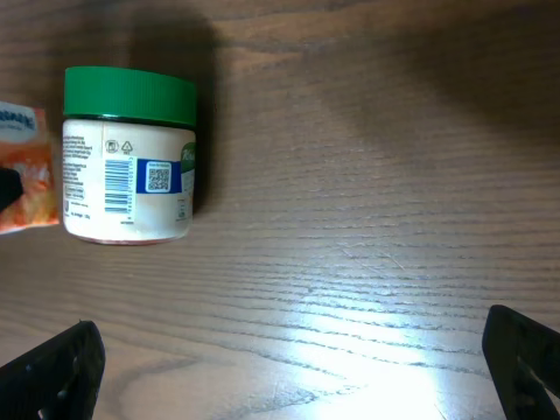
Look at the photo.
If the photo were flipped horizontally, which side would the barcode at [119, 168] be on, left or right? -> right
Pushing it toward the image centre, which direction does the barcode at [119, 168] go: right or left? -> right
